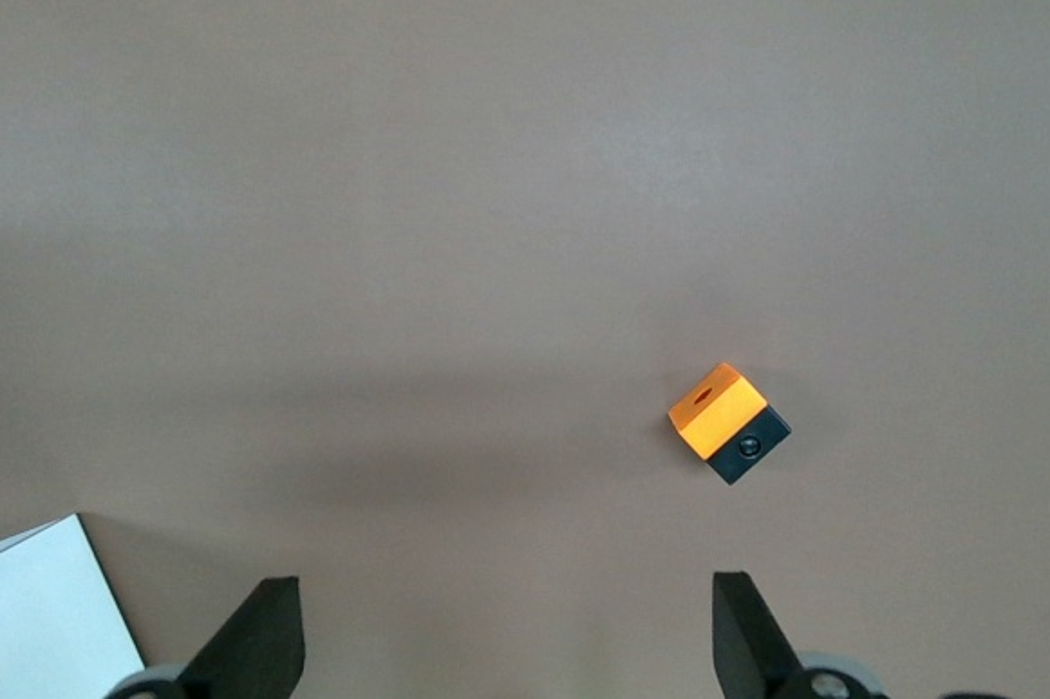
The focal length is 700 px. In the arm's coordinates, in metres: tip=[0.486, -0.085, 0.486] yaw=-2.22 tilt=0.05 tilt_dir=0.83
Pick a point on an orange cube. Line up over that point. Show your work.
Orange cube: pixel (731, 425)
Spot straight below the gripper: (564, 335)
Error right in the picture: about 0.138 m
Error up in the picture: about -0.068 m
Picture right, in the arm's axes = (cos(yaw), sin(yaw)) = (cos(-2.22), sin(-2.22)) = (-0.605, -0.797)
Picture up, in the arm's axes = (-sin(yaw), cos(yaw)) = (0.797, -0.605)
Move = error right * picture right + error up * picture up = 0.138 * (-0.605, -0.797) + (-0.068) * (0.797, -0.605) = (-0.138, -0.069) m
Target = tip + move = (0.486, -0.085) + (-0.138, -0.069) = (0.348, -0.154) m
Distance to move = sqrt((-0.138)^2 + (-0.069)^2) = 0.154 m
Lined up before the move (within 0.02 m)? 0.154 >= 0.02, so no
